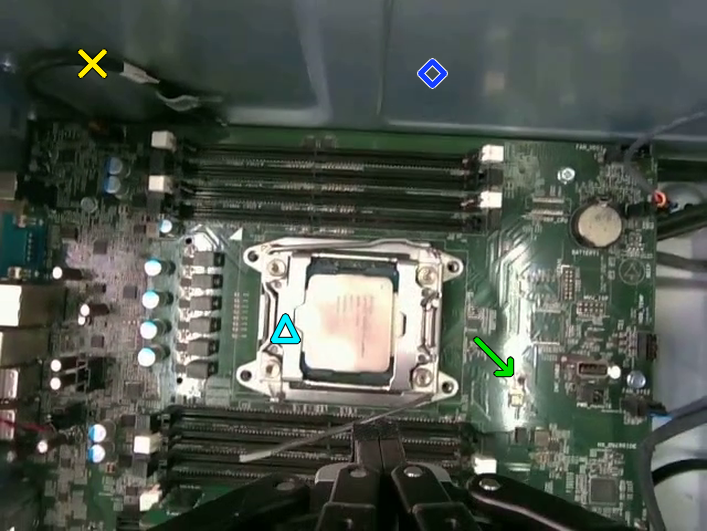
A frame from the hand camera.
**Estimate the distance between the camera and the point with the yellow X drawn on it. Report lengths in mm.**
157 millimeters

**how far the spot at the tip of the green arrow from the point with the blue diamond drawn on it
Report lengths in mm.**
135 millimeters

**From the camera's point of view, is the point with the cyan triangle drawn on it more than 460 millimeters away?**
nope

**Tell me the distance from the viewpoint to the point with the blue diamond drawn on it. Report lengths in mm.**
157 millimeters

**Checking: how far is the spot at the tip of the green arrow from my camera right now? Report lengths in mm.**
204 millimeters

